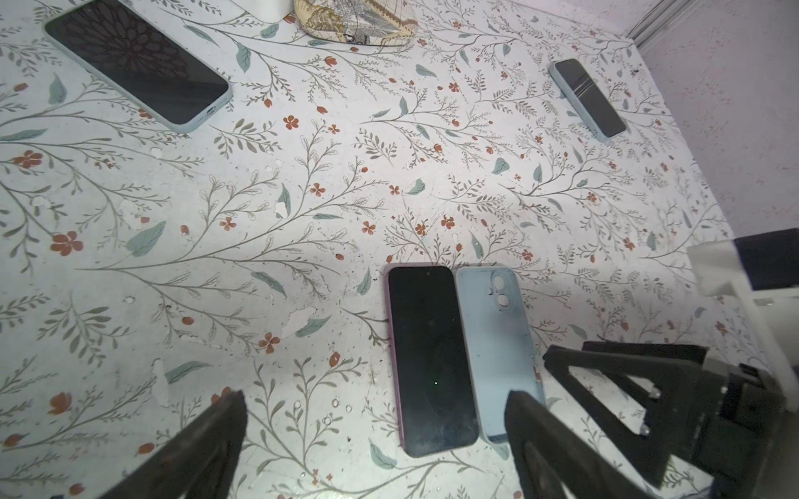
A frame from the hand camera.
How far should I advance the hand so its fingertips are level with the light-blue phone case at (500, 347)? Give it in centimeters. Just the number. 14.2
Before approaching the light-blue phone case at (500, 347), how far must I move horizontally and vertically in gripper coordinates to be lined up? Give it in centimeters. right by 11.9, then down by 11.9
